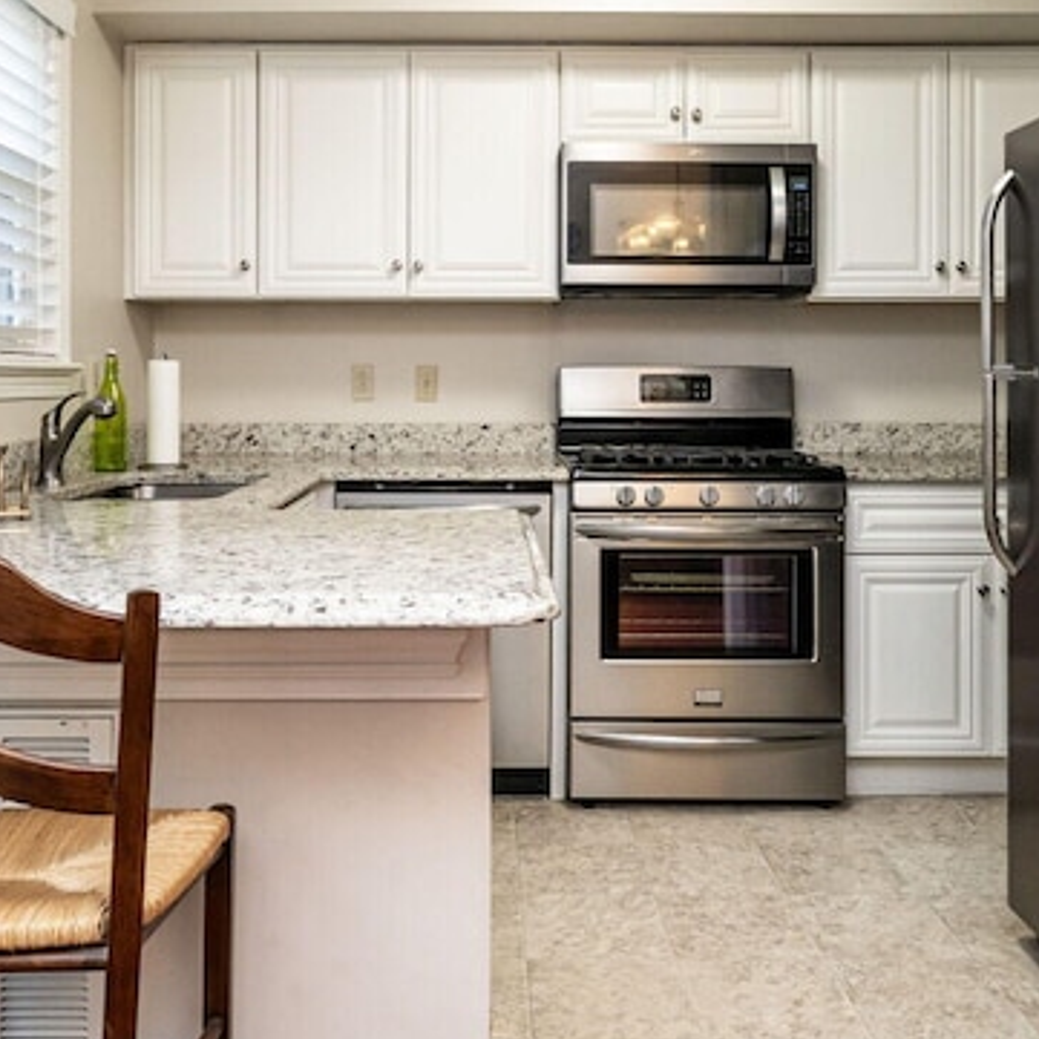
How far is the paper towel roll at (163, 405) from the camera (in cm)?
324.6
